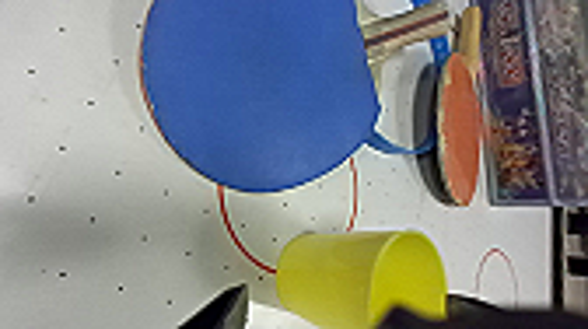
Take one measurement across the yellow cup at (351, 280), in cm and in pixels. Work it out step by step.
Real size: about 10.2 cm
Endpoints: (278, 280), (446, 280)
Size in the image = 446 - 278 = 168 px
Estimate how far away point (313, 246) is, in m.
0.197
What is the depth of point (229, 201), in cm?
19.8
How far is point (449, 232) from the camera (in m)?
0.347
